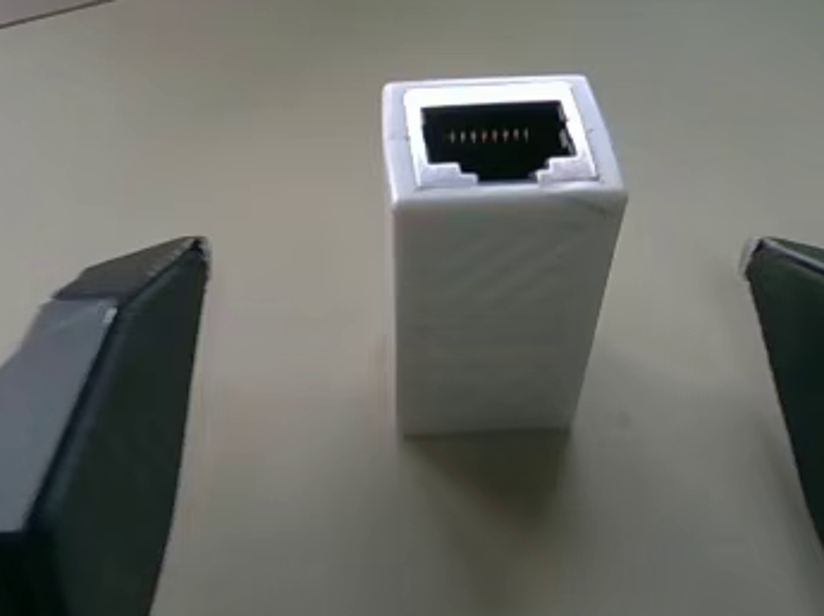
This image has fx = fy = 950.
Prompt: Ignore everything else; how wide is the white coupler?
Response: 2.0 cm

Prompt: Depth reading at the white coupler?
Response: 8.6 cm

